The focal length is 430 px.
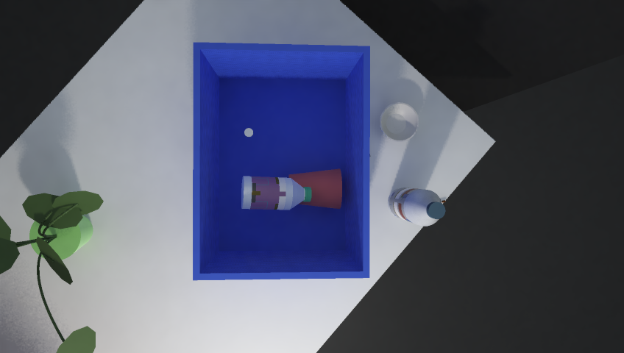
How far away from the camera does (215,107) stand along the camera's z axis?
89.0cm

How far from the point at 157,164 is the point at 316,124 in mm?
357

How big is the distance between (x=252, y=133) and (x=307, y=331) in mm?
455

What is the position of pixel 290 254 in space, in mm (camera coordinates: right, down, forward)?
(-45, 163, 895)

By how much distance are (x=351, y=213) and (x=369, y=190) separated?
139 mm

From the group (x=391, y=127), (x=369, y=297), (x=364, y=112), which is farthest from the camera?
(x=369, y=297)

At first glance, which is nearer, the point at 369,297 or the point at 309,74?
the point at 309,74

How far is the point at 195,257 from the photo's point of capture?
0.721 metres

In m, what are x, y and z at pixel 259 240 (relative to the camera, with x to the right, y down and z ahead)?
(-0.116, 0.141, 0.944)

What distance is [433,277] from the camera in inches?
71.67

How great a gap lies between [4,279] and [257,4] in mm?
802

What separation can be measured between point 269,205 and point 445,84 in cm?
87.5

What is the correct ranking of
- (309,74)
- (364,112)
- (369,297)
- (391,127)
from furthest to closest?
(369,297), (391,127), (309,74), (364,112)

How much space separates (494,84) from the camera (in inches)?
47.28

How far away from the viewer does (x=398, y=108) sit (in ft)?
3.129

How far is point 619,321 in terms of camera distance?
187.5cm

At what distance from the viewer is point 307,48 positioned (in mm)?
733

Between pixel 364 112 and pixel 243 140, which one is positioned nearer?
pixel 364 112

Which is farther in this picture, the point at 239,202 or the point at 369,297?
the point at 369,297

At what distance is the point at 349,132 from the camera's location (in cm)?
90.1

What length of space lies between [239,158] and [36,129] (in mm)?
434

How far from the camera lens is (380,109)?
0.964 metres

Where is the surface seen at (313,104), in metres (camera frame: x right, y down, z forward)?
(0.004, -0.159, 0.952)
